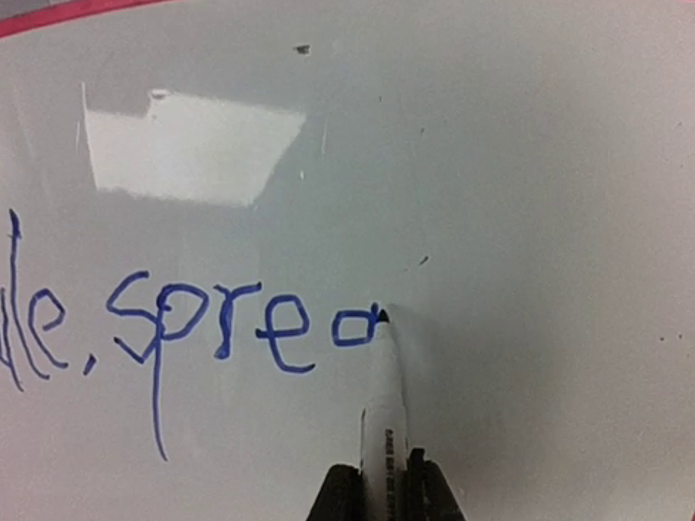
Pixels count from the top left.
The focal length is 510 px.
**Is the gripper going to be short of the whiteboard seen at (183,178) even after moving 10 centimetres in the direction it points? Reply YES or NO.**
NO

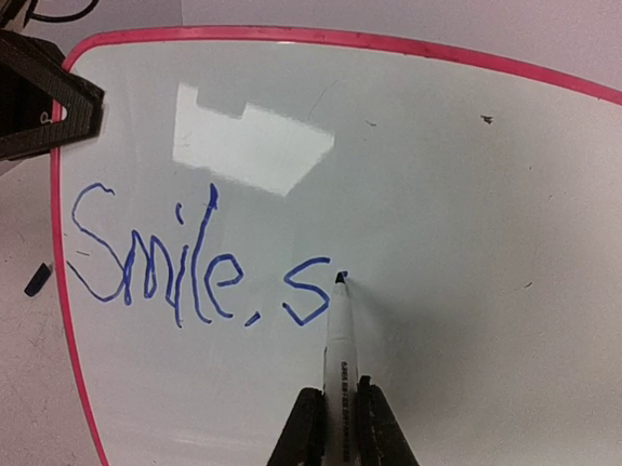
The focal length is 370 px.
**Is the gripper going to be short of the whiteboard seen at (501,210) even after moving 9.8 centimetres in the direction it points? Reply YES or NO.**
NO

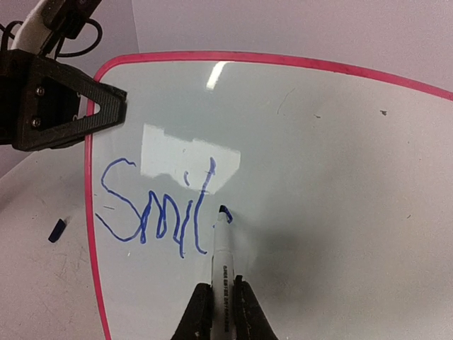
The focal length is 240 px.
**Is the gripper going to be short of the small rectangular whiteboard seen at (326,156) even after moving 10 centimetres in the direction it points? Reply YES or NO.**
NO

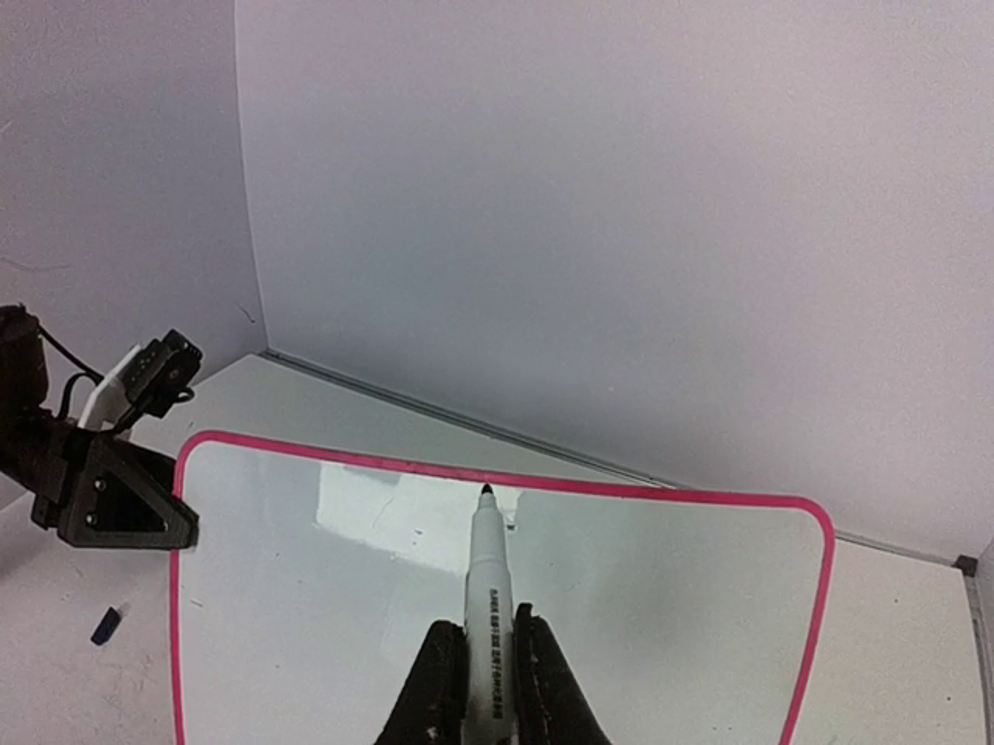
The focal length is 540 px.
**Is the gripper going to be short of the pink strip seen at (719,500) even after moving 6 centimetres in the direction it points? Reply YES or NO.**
YES

